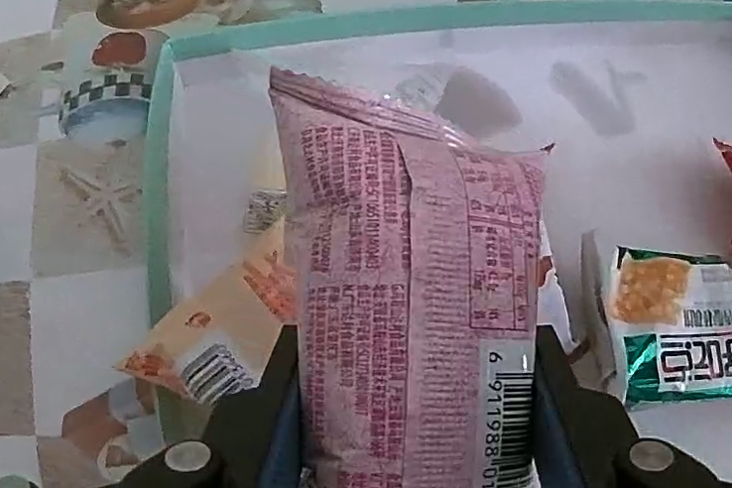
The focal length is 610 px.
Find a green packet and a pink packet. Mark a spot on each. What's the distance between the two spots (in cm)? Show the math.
Green packet: pixel (676, 321), depth ≈ 19.0 cm
Pink packet: pixel (413, 232), depth ≈ 9.7 cm
Gap across the image ≈ 9.8 cm
Depth gap = 19.0 - 9.7 = 9.3 cm
Distance = √(gap across the image² + depth gap²) = √(9.8² + 9.3²) = 13.5 cm
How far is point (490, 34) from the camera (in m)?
0.254
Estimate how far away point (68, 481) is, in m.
0.173
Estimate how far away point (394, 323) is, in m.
0.094
